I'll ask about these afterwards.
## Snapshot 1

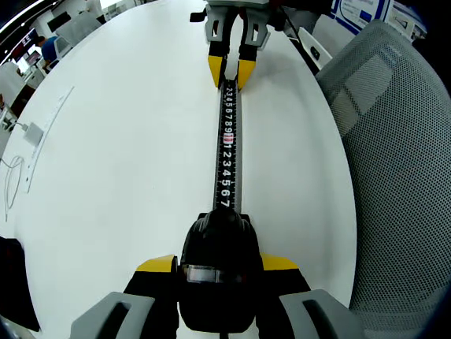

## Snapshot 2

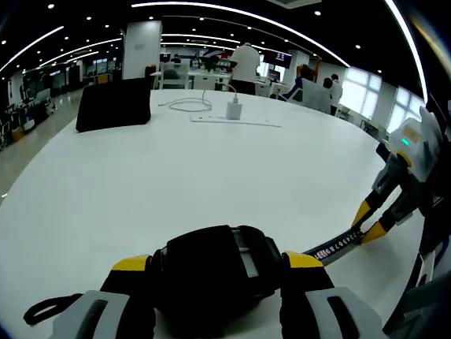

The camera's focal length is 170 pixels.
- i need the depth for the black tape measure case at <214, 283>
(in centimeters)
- 6.5 centimetres
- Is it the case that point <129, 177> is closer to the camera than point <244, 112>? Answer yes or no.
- yes
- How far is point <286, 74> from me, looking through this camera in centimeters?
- 501.1 centimetres
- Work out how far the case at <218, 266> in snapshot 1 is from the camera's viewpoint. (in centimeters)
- 7.4 centimetres
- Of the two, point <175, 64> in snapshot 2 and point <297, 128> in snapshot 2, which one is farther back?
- point <175, 64> in snapshot 2
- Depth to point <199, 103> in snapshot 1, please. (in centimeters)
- 21.6 centimetres
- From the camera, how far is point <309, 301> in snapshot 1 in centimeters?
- 4.6 centimetres
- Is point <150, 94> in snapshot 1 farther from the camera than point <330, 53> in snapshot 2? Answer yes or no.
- no
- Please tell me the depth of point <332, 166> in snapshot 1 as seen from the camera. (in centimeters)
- 18.0 centimetres
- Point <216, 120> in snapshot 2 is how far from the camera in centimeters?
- 47.9 centimetres
